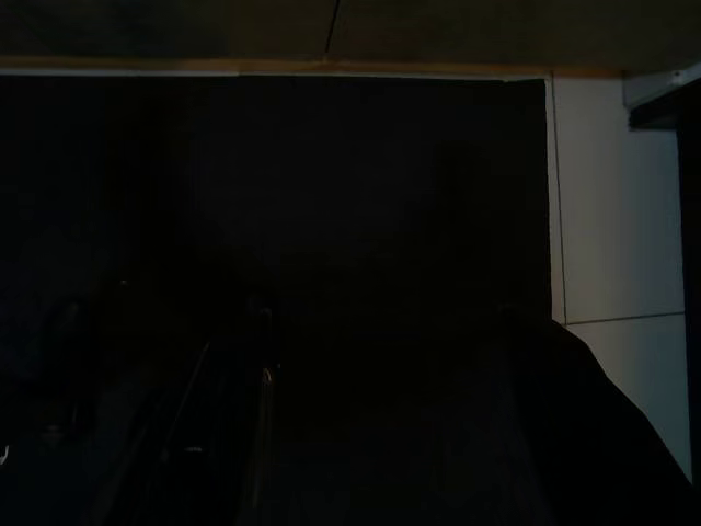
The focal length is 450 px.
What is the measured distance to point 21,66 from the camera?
0.590 metres

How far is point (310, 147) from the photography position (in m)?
0.683

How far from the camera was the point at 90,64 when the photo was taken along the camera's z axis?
1.988ft

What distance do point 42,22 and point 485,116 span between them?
0.611 m

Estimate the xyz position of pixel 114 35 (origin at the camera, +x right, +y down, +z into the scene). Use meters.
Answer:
(-0.271, -0.246, 0.510)

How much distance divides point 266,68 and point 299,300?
1.127ft

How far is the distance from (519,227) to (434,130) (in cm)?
21.9

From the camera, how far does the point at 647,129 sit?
80.4 cm

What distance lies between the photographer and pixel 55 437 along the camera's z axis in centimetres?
61.0

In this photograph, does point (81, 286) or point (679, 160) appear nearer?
point (81, 286)

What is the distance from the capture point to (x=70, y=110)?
0.623 meters

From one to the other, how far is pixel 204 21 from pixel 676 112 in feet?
2.435

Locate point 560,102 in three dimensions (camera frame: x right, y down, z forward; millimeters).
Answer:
(359, -254, 763)

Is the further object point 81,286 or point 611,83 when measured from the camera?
point 611,83

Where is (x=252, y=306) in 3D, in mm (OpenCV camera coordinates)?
(-148, 83, 670)

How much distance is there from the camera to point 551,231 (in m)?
0.768

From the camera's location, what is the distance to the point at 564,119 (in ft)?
2.514

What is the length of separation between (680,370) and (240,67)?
94.1 centimetres

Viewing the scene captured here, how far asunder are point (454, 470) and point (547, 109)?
2.062 feet

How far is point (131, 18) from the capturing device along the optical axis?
0.478 metres

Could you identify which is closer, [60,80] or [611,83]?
[60,80]
